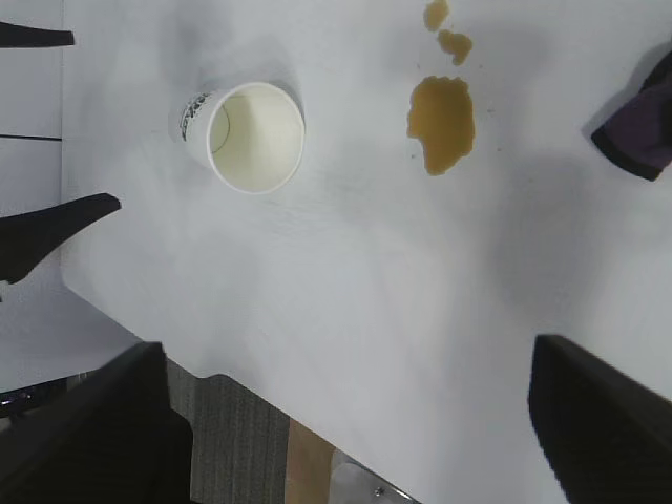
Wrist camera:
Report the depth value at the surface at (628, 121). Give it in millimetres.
Around 253 millimetres

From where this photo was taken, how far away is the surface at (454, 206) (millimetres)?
Around 350 millimetres

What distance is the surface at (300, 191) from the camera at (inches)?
Around 17.3 inches

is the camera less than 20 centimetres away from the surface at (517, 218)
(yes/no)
No

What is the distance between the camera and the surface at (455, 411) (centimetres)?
Around 35.5 centimetres

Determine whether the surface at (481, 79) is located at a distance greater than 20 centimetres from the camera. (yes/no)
Yes

